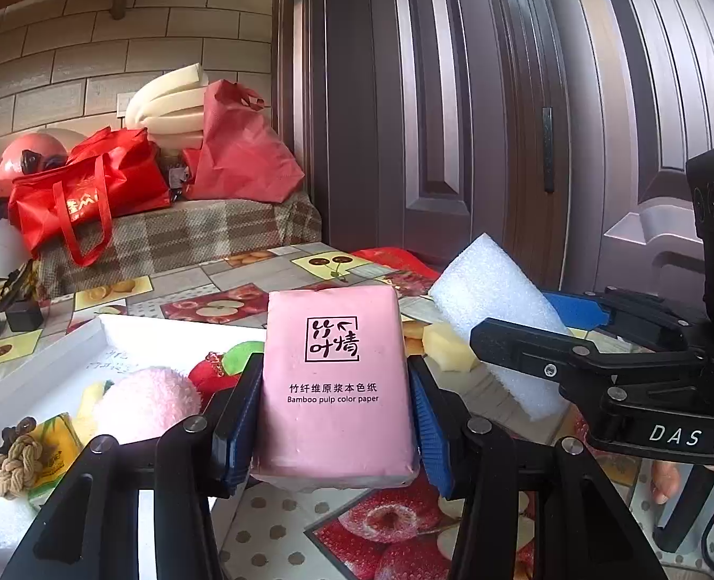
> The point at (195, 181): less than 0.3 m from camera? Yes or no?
No
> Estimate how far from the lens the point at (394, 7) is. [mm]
706 mm
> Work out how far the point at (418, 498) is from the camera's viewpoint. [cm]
16.9 cm
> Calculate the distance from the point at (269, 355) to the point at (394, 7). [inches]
41.8 in
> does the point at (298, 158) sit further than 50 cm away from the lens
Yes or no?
Yes
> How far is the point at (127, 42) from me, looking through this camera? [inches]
25.1 in
